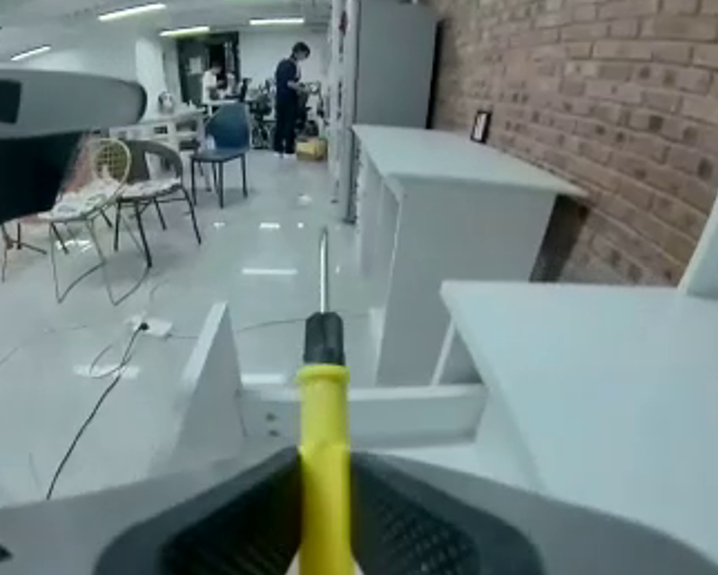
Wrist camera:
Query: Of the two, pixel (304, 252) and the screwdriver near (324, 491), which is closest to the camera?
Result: the screwdriver near (324, 491)
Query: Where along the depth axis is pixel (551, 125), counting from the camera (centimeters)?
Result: 103.8 centimeters
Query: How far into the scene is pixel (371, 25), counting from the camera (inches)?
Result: 69.4 inches
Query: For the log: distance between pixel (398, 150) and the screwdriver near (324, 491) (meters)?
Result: 1.174 meters
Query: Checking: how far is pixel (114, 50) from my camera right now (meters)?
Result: 3.689 meters
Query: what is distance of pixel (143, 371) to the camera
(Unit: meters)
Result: 1.120 meters
